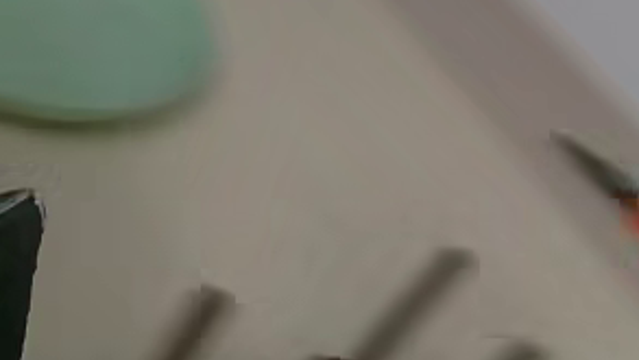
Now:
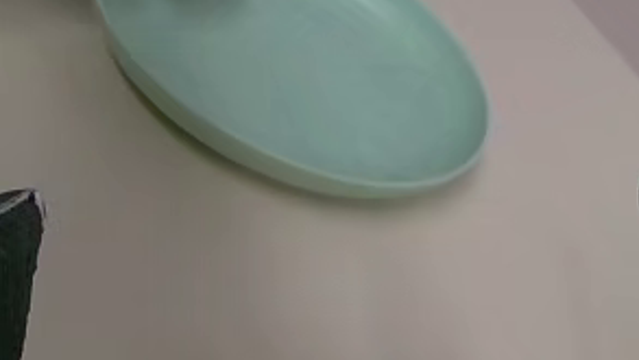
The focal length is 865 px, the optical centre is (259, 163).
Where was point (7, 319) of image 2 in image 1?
on the gripper
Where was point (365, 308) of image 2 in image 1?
[94, 236]
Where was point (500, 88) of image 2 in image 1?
[262, 36]
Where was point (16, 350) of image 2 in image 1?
on the gripper
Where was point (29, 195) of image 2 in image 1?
on the gripper
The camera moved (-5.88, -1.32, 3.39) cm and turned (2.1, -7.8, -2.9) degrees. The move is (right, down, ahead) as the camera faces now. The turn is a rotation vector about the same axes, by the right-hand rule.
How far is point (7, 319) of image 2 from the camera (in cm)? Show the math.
Match in image 1: it moves with the camera, so can't triangulate
Estimated depth ≈ 8.8 cm
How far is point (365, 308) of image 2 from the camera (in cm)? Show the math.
Match in image 1: (94, 236)
Lens distortion: small
Without the rotation = (94, 236) rotated by (-2.1, 7.8, 2.9) degrees = (209, 261)
Shift in x = 209 − 365 = -156 px
Pixels from centre = 209 − 259 = -50 px
Depth = (focal length × move right − pixels from centre × move ahead) ÷ shift = (865 × (-5.88) − (-50) × 3.39) ÷ (-156) = (-5086.2 − (-169.5)) ÷ (-156) = -4916.7 ÷ (-156) = 31.5 cm
